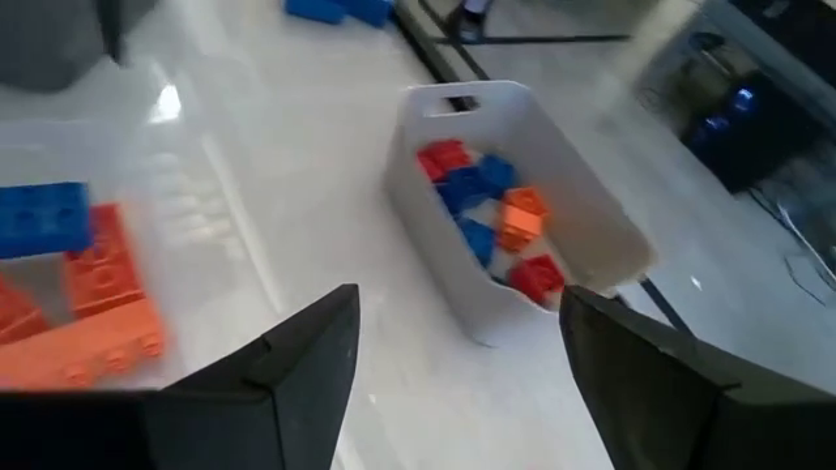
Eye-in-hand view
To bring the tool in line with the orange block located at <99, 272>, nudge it left.
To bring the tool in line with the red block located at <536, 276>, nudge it right.
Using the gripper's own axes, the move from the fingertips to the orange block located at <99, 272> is 7.0 inches left, 1.6 inches down and 4.1 inches forward.
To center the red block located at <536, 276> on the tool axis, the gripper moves 2.9 inches right and 3.1 inches down.
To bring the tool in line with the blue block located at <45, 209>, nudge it left.
